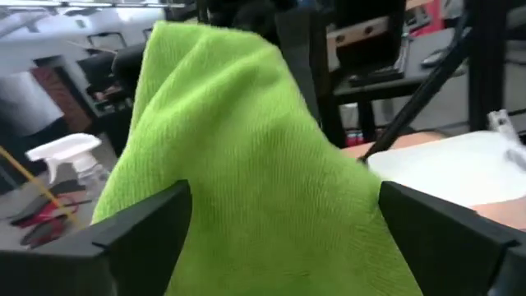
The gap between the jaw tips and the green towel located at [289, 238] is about 0.016 m.
